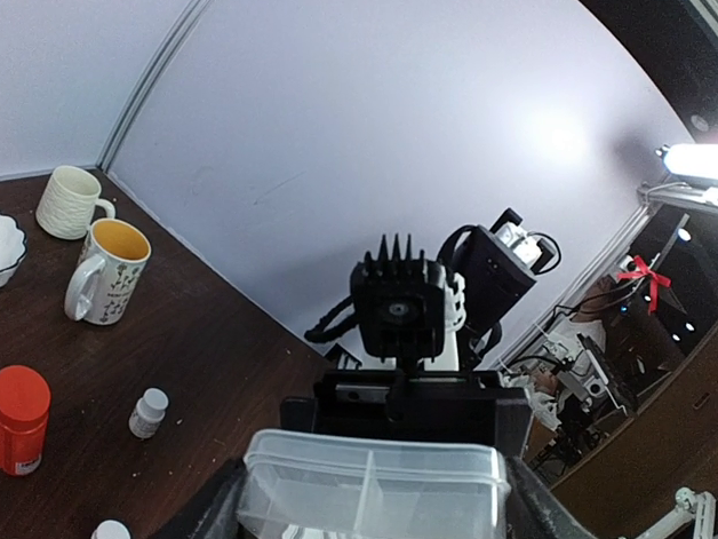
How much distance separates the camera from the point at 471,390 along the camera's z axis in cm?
17.6

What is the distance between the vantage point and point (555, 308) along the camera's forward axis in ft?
2.46

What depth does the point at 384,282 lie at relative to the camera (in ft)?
0.48

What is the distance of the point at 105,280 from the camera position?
400 mm

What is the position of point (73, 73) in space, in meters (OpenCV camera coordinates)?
(-0.520, -0.360, 0.508)

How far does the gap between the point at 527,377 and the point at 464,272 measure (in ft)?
2.23

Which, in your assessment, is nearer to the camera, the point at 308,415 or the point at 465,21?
the point at 308,415

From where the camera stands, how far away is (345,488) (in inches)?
2.86

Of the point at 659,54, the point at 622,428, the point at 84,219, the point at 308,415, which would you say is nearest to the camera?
the point at 308,415

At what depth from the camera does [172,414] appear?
41.8cm

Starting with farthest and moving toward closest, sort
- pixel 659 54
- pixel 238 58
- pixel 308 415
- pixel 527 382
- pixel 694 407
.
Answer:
pixel 694 407
pixel 659 54
pixel 527 382
pixel 238 58
pixel 308 415

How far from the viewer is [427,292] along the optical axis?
5.70 inches

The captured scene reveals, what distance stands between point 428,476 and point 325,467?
0.074 feet

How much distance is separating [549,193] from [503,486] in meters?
0.76

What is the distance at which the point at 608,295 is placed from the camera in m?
0.69

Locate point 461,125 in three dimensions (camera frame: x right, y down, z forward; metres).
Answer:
(0.198, -0.282, 0.698)

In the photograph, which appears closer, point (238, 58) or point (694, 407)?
point (238, 58)

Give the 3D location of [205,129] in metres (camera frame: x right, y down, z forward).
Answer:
(-0.330, -0.301, 0.747)

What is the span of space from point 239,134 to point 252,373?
0.48m

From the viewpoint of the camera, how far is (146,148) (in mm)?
768

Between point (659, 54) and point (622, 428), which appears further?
point (622, 428)

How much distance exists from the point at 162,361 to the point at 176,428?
0.359 feet

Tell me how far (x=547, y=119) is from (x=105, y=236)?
0.79m
